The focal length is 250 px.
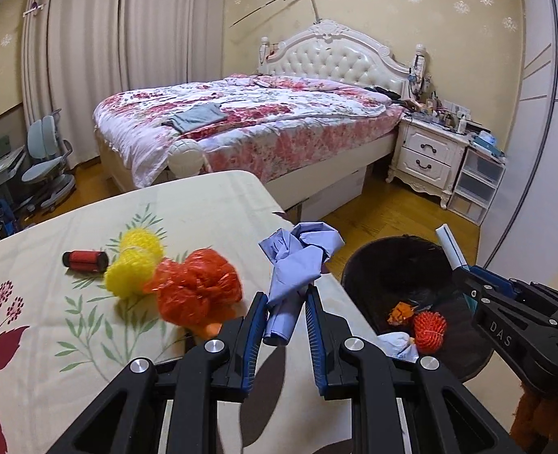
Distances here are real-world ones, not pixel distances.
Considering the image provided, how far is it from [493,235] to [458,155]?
63.9 cm

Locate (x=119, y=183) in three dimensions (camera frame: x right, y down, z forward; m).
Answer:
(-1.141, -0.324, 1.507)

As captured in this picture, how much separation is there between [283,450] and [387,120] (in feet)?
5.51

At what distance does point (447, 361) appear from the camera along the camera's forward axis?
0.27 metres

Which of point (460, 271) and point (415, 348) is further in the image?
point (415, 348)

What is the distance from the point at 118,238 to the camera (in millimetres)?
276

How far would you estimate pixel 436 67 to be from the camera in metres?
1.46

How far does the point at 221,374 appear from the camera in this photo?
0.07m

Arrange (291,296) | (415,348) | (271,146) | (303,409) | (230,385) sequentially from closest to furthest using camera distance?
(230,385) < (291,296) < (303,409) < (415,348) < (271,146)

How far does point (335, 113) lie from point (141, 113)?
919 mm

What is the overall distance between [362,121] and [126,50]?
2.54 metres

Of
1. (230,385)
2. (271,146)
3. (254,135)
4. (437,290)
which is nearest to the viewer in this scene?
(230,385)

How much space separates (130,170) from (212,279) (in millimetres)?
643

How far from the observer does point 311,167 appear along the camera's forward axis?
40.65 inches

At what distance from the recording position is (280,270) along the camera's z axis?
0.11 m

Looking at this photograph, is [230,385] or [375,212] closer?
[230,385]

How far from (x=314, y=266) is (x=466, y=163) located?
187.4 centimetres

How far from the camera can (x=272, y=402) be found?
0.474ft

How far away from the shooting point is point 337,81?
2.04 meters

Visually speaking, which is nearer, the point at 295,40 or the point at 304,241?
the point at 304,241

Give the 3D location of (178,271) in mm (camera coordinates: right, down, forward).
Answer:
(-73, 32, 169)

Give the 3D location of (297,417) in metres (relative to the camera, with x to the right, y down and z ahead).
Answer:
(0.013, 0.132, 0.136)

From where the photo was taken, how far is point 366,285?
1.221ft
